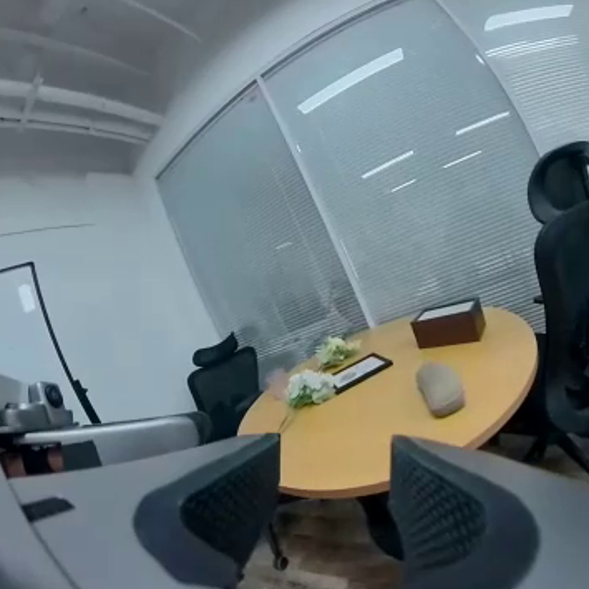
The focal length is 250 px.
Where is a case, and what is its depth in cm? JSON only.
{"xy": [440, 387], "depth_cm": 45.7}
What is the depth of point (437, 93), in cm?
91.3
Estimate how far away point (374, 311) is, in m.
1.33
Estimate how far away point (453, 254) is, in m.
1.11
